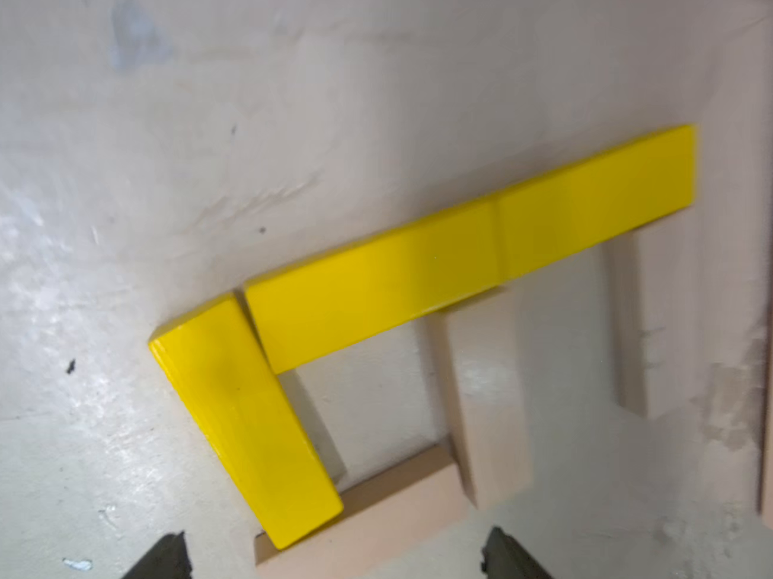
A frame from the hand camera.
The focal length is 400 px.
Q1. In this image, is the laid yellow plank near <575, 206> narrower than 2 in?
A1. yes

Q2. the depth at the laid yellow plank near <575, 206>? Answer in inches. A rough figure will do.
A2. 6 in

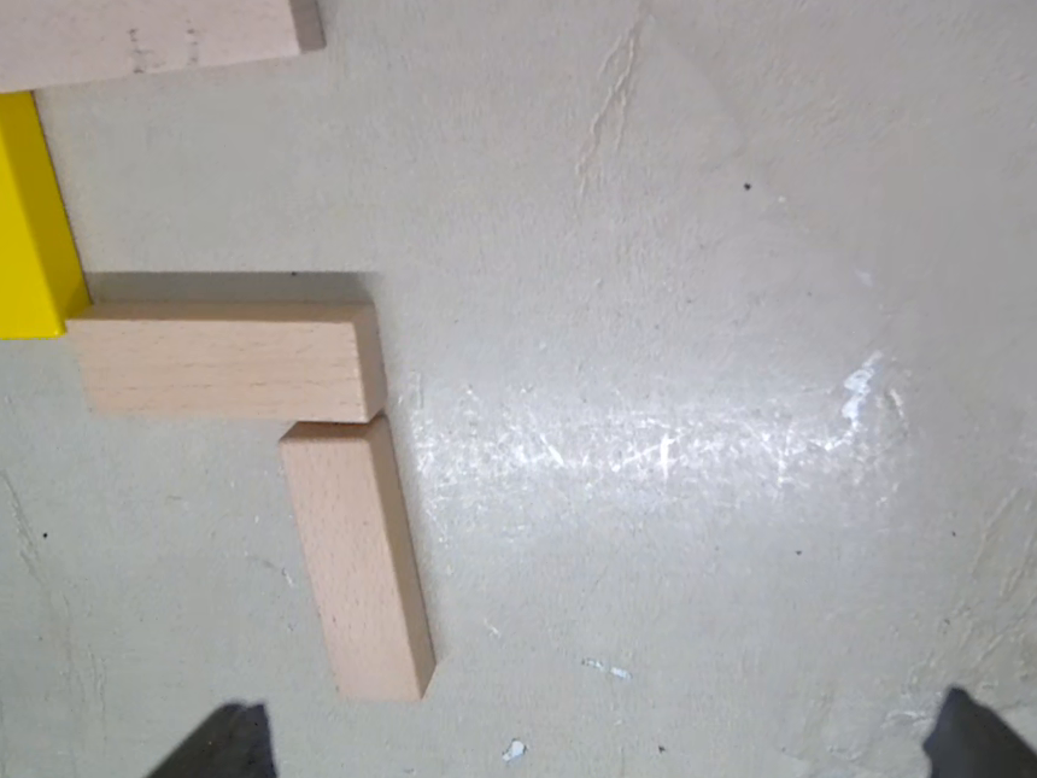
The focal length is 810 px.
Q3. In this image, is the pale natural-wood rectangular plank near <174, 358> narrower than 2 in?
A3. yes

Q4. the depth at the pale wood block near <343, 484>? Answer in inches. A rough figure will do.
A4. 9 in

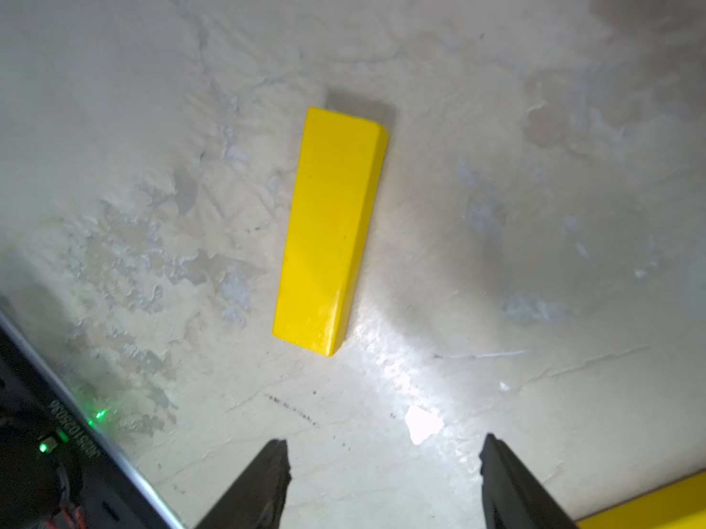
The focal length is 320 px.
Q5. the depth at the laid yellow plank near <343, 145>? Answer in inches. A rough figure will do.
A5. 5 in

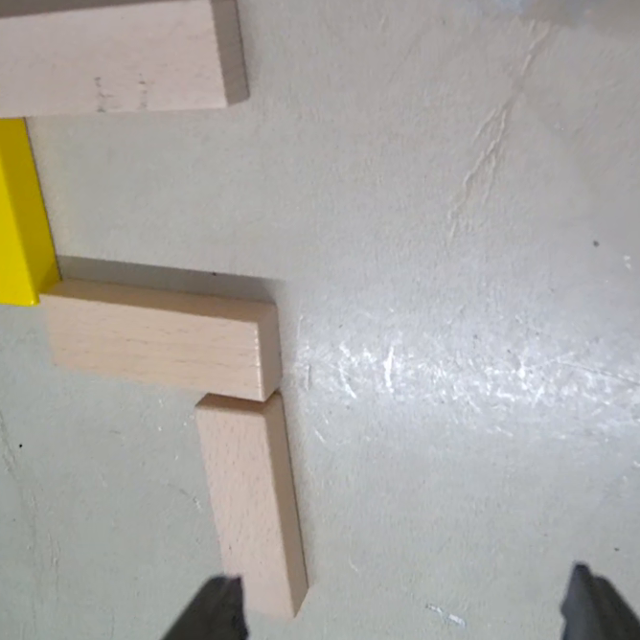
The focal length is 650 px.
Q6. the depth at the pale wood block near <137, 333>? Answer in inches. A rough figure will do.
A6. 9 in

